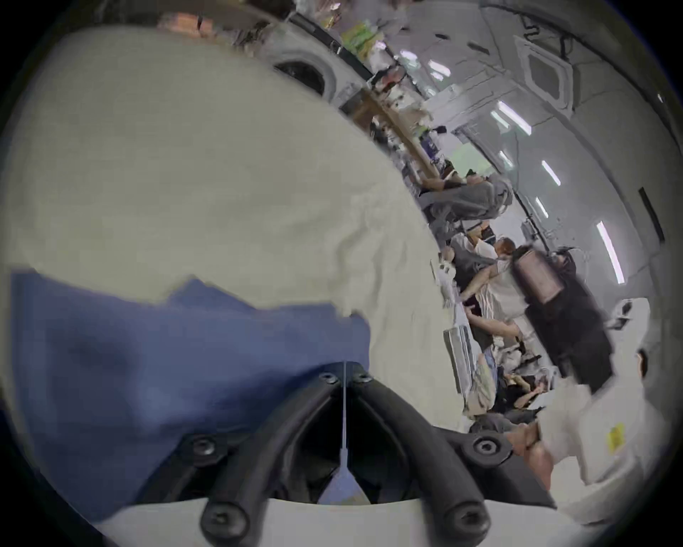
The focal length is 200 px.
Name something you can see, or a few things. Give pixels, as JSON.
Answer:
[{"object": "blue shirt", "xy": [155, 362]}]

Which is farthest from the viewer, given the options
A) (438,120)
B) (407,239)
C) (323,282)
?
(438,120)

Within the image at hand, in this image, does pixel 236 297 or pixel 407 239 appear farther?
pixel 407 239

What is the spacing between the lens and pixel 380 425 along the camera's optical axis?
0.062m

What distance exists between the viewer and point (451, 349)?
16.43 inches

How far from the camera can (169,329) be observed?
8.7 cm

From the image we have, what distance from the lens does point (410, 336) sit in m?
0.296

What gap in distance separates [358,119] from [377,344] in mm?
1399

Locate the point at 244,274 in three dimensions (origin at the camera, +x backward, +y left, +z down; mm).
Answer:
(-143, 74, 0)

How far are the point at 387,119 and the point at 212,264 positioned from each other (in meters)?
1.358

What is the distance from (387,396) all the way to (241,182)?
0.680ft

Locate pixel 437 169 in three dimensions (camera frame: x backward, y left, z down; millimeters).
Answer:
(-1848, -1026, -1131)

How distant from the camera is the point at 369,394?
0.077 m

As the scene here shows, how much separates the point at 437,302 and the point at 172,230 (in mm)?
504

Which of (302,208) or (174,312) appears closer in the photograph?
(174,312)

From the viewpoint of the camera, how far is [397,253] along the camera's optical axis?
38.5 cm

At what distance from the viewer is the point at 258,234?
165 mm

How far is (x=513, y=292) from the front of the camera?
907 mm
